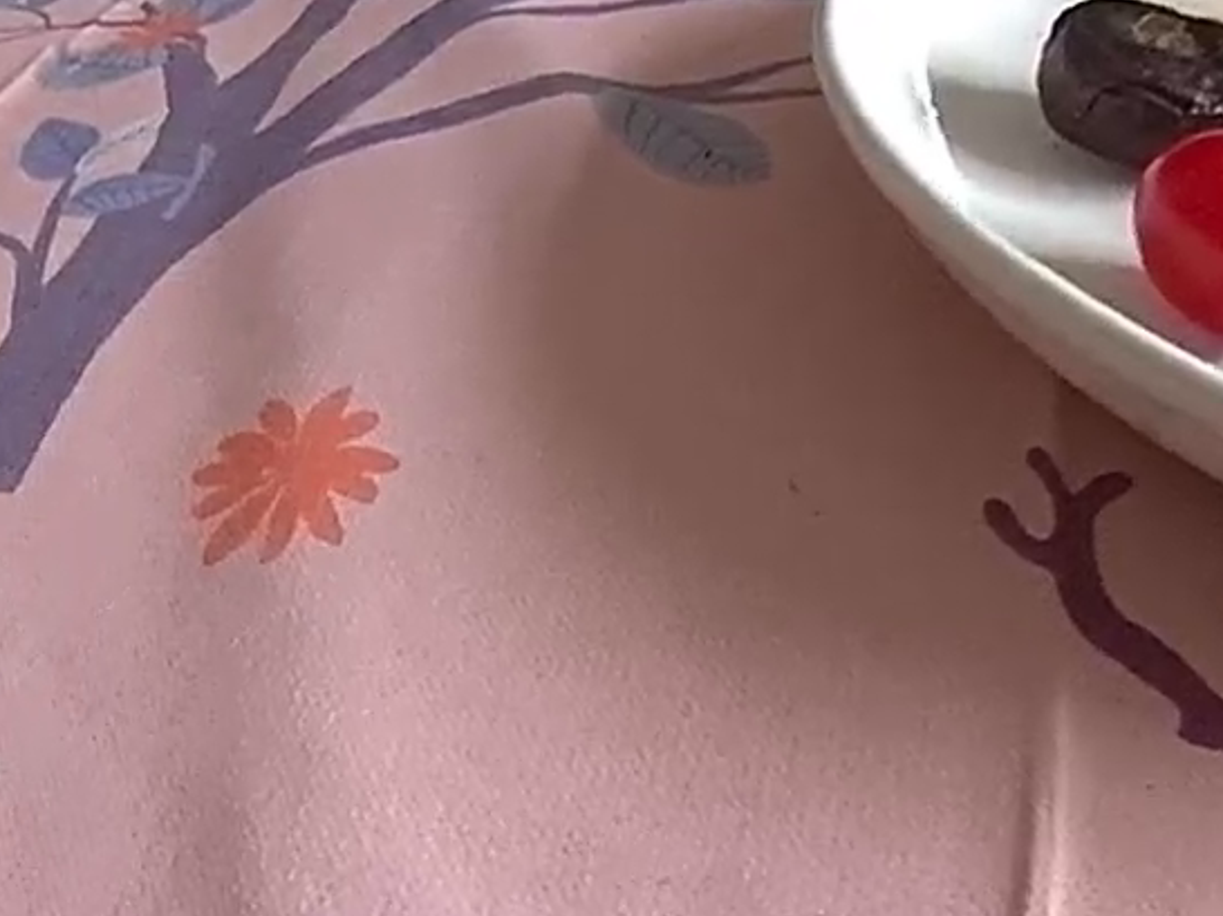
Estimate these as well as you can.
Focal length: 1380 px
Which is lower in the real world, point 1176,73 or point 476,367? point 476,367
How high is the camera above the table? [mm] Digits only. 127
